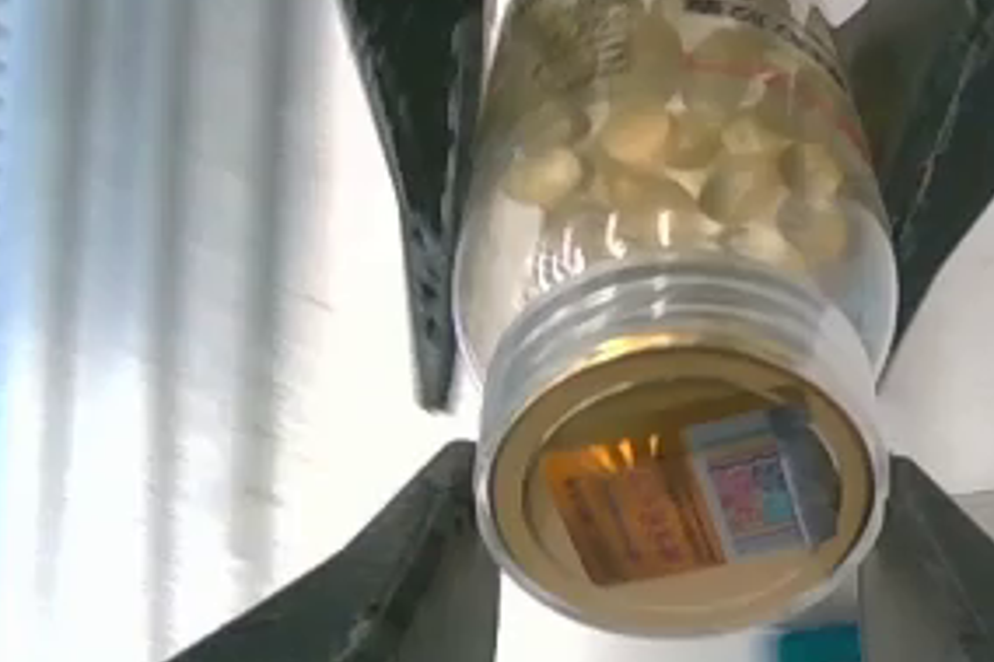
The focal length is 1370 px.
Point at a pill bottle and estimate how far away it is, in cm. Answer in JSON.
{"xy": [673, 309], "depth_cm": 12.3}
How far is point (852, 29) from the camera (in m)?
0.203
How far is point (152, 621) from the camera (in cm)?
37.6
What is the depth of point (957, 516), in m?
0.121
